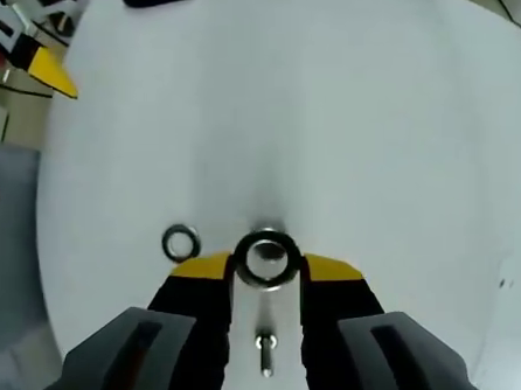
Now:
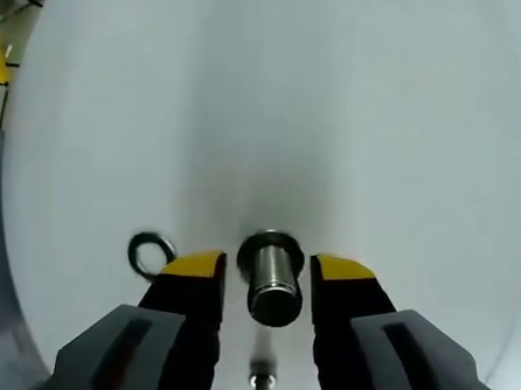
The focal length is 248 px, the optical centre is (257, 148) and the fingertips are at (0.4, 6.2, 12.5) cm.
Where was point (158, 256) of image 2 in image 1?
[186, 243]
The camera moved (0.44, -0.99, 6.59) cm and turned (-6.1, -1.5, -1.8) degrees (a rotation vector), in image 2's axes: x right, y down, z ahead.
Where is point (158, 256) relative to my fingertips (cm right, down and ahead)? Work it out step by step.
Same point in image 1: (186, 243)
Lens distortion: too large to triangulate
Depth: about 13.4 cm
Right of the camera: about -6.1 cm
Down from the camera: about 6.7 cm
Offset = (right, down, depth) - fingertips = (-6.1, 6.7, 13.4) - (0.4, 6.2, 12.5) = (-6.5, 0.5, 0.9) cm
Is that point where the fingertips would close? no
